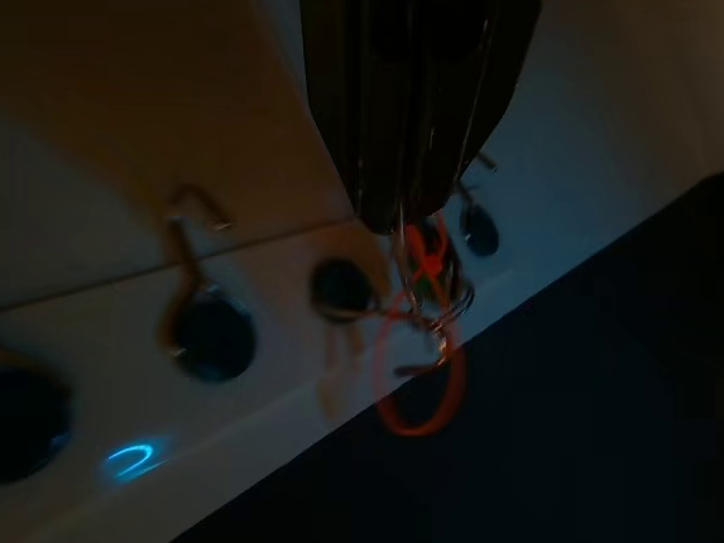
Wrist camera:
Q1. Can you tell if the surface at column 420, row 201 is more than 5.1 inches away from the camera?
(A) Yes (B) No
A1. B

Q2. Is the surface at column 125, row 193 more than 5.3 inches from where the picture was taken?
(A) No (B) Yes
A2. A

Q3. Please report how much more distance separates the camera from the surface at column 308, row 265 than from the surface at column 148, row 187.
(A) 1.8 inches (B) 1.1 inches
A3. B

